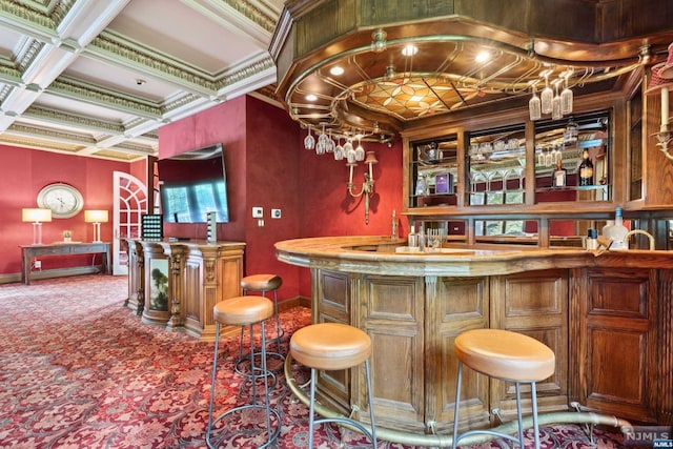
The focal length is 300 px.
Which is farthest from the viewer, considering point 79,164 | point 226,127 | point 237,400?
point 79,164

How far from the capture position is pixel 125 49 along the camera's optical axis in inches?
123

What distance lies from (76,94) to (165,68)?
64.4 inches

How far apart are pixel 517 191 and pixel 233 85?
3394mm

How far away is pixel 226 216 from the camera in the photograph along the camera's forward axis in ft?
13.3

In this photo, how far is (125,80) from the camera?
3.97 meters

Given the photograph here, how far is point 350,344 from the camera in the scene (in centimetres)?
142

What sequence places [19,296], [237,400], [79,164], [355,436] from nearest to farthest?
[355,436] → [237,400] → [19,296] → [79,164]

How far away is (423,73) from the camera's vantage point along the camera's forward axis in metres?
1.97

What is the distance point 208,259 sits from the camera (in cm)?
338

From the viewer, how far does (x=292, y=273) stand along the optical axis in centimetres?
461

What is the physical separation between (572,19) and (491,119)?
1268 millimetres

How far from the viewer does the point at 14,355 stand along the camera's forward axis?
2916 millimetres

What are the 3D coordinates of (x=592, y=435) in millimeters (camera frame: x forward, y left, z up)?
(1808, -1530, -1263)

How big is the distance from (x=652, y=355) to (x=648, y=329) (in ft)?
0.51

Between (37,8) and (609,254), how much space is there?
4700 mm

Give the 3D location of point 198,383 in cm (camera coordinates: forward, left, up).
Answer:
(242, 111, -127)

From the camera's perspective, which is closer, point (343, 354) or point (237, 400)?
point (343, 354)

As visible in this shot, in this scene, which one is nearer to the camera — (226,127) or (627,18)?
(627,18)

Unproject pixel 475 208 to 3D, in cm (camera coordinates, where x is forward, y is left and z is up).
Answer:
(293, -135, 15)

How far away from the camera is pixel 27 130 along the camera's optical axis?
560cm

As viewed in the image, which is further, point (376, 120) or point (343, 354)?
point (376, 120)

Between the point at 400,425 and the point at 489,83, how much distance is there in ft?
7.55
